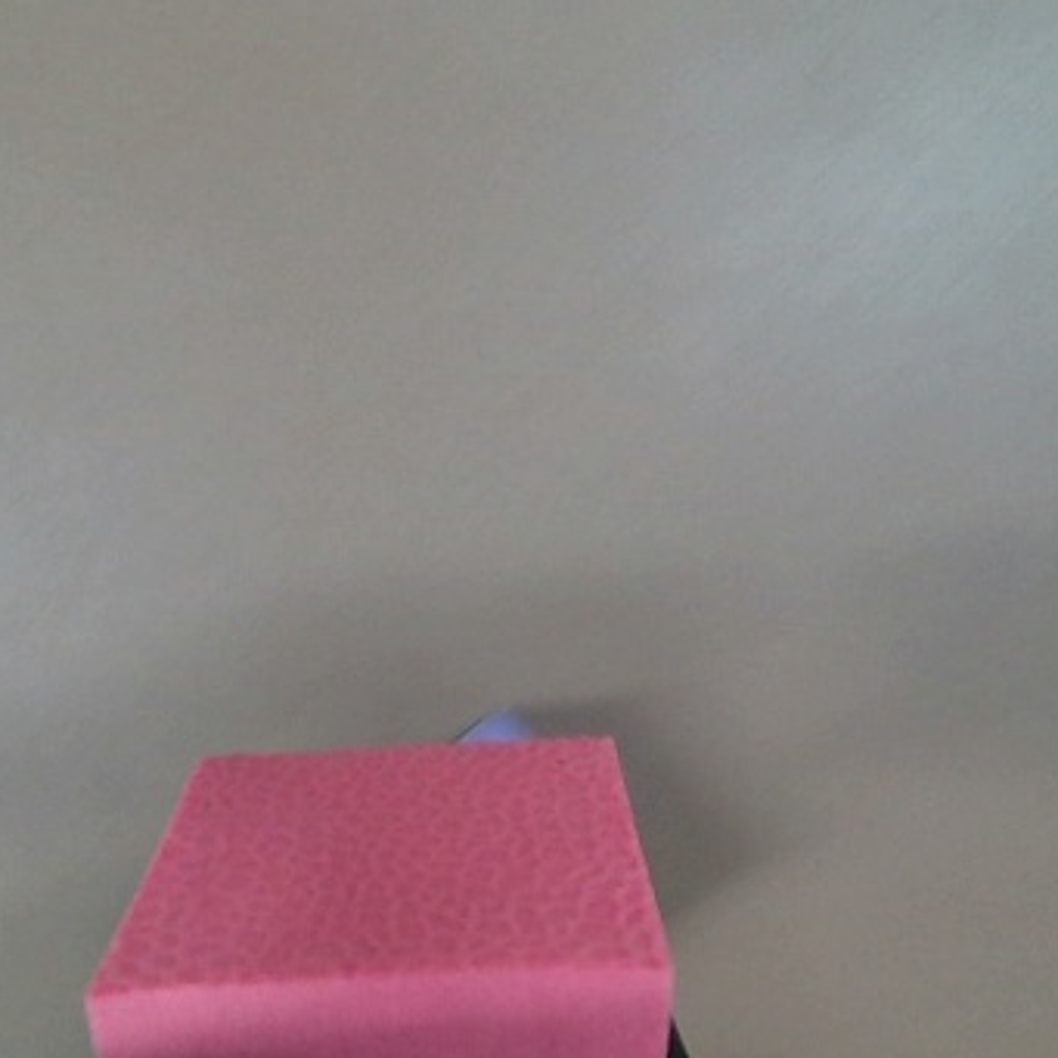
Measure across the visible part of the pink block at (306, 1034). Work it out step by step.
True size: about 5.5 cm
Edge pixels: (94, 1034), (665, 1034)
Size in the image = 665 - 94 = 571 px
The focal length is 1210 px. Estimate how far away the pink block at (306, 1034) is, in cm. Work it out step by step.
Distance from the camera = focal length * true size / size in the image = 1210 * 5.5 / 571 = 11.7 cm
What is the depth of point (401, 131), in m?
0.331
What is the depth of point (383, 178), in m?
0.333
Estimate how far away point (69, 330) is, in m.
0.348
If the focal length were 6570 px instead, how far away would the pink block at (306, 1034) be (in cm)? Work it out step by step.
Distance from the camera = focal length * true size / size in the image = 6570 * 5.5 / 571 = 63.3 cm
